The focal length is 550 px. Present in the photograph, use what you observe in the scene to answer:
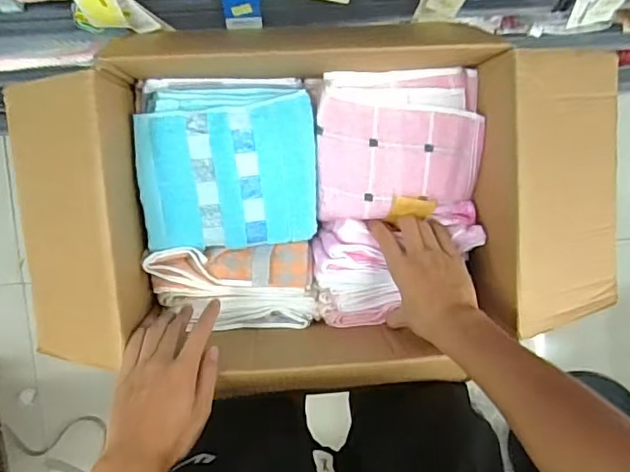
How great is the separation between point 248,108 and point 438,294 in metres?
0.286

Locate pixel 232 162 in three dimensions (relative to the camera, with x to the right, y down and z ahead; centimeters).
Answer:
(-9.2, -8.2, 61.5)

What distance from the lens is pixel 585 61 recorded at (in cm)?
57.1

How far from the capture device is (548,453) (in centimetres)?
39.2

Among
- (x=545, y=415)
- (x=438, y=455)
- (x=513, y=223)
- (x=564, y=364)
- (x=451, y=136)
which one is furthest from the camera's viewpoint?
(x=564, y=364)

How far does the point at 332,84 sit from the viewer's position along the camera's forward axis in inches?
24.14

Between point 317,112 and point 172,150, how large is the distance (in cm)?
16.5

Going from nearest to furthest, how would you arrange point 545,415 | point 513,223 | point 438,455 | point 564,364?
point 545,415
point 438,455
point 513,223
point 564,364

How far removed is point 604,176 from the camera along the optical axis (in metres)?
0.609

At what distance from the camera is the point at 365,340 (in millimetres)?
655

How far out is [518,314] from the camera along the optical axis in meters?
0.574

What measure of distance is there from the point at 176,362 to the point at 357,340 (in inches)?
9.04

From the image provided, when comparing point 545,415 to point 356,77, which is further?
point 356,77

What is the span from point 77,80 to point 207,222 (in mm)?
197

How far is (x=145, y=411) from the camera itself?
48.7cm

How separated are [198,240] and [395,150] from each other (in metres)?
0.250

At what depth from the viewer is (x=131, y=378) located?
0.511 metres

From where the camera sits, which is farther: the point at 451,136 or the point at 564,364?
the point at 564,364

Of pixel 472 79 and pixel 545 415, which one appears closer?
pixel 545 415

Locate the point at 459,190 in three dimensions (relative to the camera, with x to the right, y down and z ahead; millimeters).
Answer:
(172, -55, 655)

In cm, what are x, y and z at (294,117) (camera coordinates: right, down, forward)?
(-2.3, -13.2, 61.4)

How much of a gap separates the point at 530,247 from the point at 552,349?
1.048m

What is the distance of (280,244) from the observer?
64.4 centimetres
